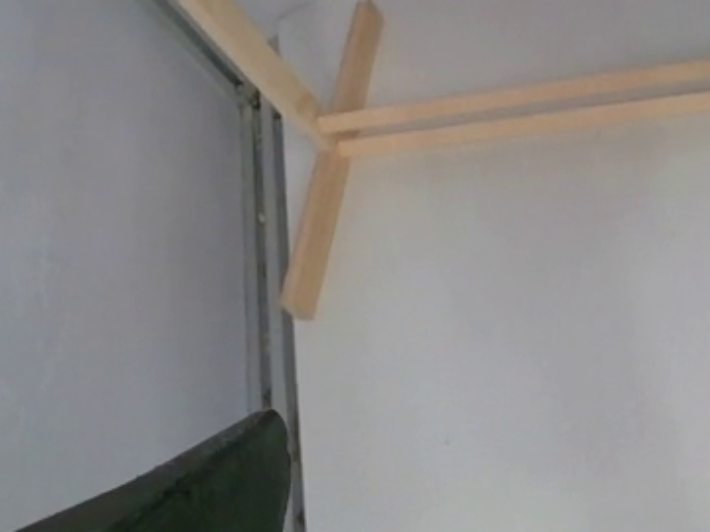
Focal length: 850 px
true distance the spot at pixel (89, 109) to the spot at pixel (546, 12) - 12.9 inches.
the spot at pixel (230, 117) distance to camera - 31.3 inches.
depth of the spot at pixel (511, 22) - 25.8 inches.
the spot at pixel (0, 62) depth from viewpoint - 22.3 inches.
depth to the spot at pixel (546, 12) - 25.3 inches.
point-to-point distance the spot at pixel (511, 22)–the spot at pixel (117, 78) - 11.4 inches.
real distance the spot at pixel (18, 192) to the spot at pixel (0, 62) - 3.3 inches.
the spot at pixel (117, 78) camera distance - 26.3 inches.
